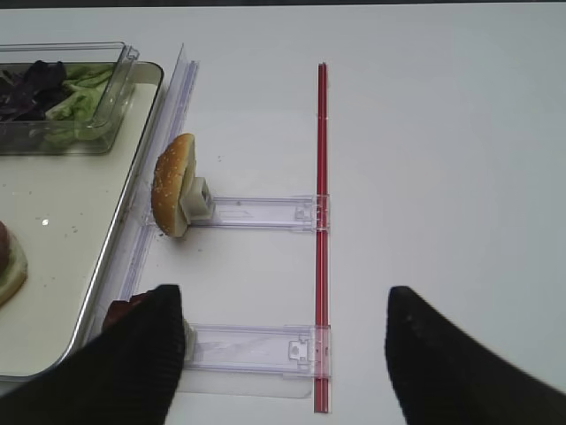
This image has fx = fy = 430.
Q: For this image, is the camera closer to the spot at pixel [303, 180] or not, when compared with the spot at pixel [179, 233]?
A: no
Q: The tray near [106, 229] is less than 80 cm from camera, true?
A: yes
Q: In this picture, how far from the camera is the spot at pixel [394, 301]?
A: Roughly 10.8 cm.
